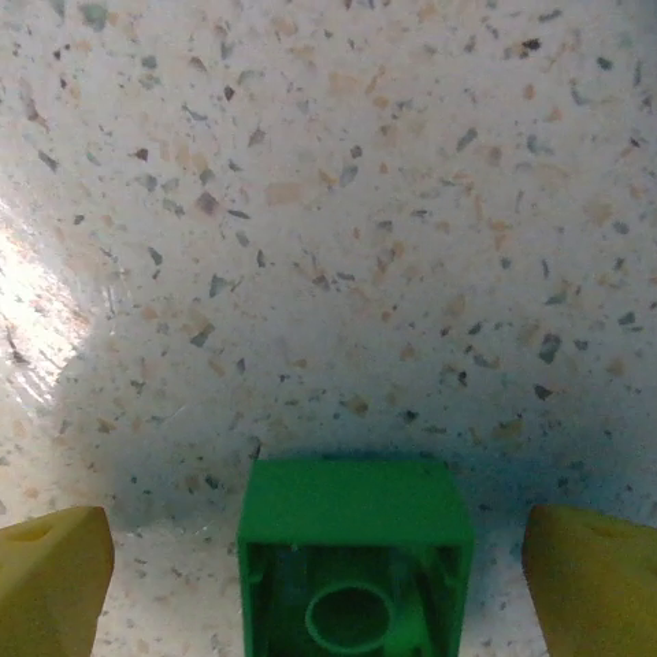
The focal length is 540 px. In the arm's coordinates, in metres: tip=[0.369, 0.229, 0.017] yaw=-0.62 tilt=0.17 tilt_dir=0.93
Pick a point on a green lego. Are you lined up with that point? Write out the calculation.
Green lego: at (316, 567)
Where the gripper would land: (316, 532)
Error right in the image ≈ 0.001 m
Error up in the image ≈ -0.001 m
Image right, in the arm's axes = (cos(yaw), sin(yaw)) = (cos(-0.62), sin(-0.62)) = (0.814, -0.581)
Image up, in the arm's axes = (-sin(yaw), cos(yaw)) = (0.581, 0.814)
Move = error right * image right + error up * image up = 0.001 * (0.814, -0.581) + (-0.001) * (0.581, 0.814) = (0.000, -0.001) m
Target = tip + move = (0.369, 0.229) + (0.000, -0.001) = (0.369, 0.228) m
Length of the move = sqrt(0.000^2 + (-0.001)^2) = 0.001 m
Lined up (within 0.02 m)? 0.001 < 0.02, so yes
